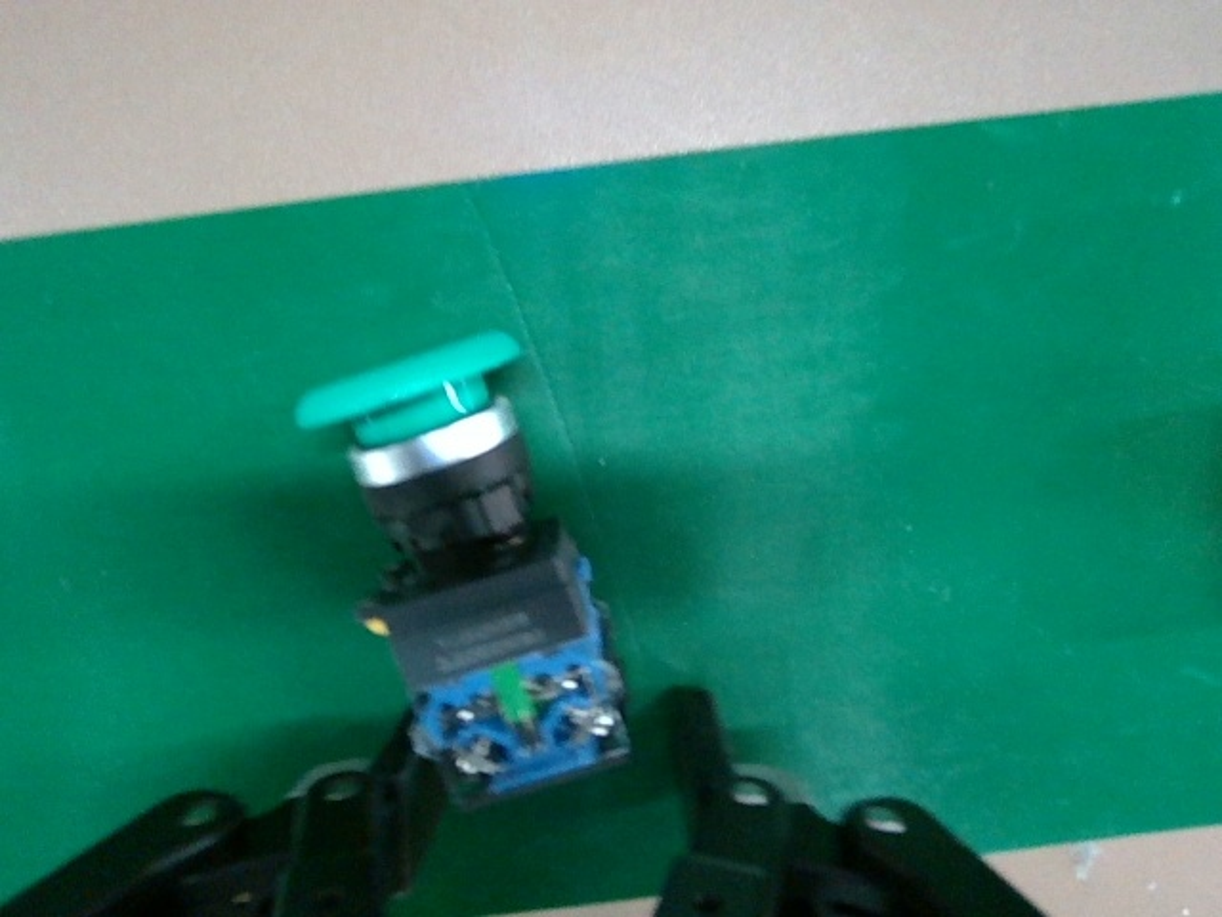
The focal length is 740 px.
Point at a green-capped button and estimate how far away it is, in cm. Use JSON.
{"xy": [430, 390], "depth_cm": 12.8}
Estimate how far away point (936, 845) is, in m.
0.10
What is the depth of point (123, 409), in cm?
13.9
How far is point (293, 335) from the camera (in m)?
0.14
